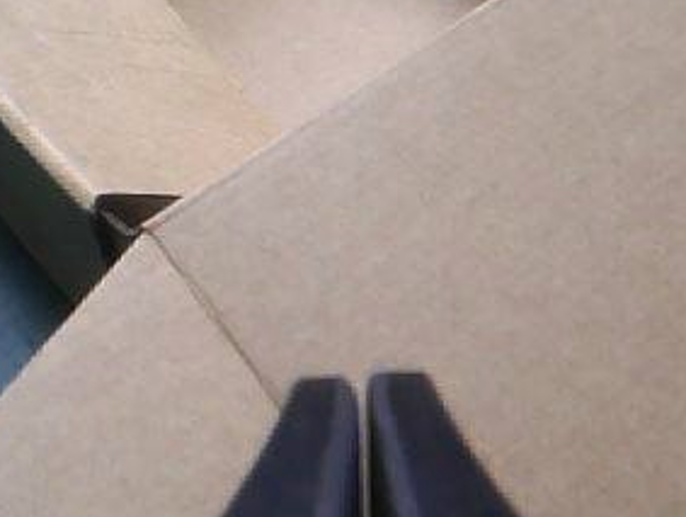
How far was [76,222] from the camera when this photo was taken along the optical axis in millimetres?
281

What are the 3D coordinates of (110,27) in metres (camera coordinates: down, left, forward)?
(-0.070, 0.070, 0.359)

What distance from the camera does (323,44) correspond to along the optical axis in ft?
1.46

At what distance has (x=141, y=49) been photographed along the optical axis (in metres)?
0.36

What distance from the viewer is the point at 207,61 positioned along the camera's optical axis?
379 millimetres

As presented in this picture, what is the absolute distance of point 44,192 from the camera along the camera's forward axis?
294mm

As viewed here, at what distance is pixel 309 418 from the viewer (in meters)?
0.11

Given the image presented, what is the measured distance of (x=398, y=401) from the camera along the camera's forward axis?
0.359ft

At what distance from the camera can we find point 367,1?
0.46m

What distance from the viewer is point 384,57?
0.44 metres

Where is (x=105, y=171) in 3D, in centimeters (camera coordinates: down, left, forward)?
(-2.0, 5.5, 27.9)
